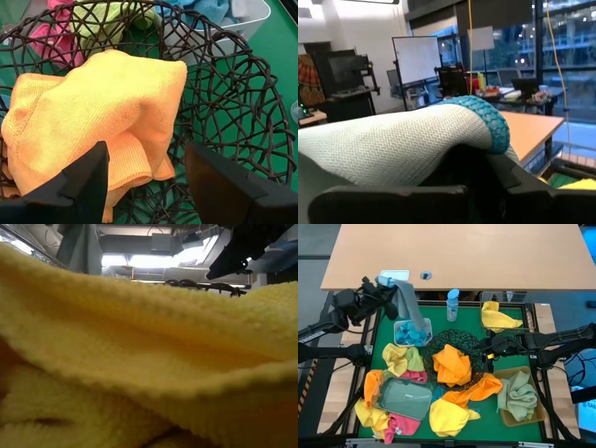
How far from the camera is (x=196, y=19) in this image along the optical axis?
0.946 feet

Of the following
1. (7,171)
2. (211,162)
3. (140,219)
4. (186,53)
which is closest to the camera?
(211,162)

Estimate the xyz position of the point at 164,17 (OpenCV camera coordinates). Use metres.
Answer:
(0.019, -0.120, 0.302)

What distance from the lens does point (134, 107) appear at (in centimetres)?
19.5

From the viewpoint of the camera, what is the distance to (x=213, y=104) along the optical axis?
0.313m

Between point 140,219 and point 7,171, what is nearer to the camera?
point 7,171

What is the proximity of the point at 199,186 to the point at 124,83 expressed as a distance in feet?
0.428

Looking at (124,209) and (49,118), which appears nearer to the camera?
(49,118)

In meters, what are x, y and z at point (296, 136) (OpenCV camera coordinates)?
(0.209, 0.035, 0.355)

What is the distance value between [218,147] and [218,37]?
0.435 ft

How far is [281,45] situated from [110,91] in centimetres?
38.3

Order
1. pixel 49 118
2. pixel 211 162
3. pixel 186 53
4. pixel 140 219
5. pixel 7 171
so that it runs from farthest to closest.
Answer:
pixel 186 53, pixel 140 219, pixel 7 171, pixel 49 118, pixel 211 162

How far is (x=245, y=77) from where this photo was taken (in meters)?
0.275

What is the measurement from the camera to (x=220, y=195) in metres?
0.077

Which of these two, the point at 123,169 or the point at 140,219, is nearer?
the point at 123,169

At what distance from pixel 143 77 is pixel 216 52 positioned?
135mm

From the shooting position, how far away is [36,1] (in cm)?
42.5

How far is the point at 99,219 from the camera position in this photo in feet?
0.271

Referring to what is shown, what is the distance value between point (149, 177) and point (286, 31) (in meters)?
0.429

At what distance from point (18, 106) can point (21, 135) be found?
0.029 metres

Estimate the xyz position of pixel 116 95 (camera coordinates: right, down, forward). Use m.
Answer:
(-0.028, -0.014, 0.193)

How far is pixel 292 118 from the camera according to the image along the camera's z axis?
36.6cm

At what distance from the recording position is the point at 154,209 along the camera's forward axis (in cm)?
26.7
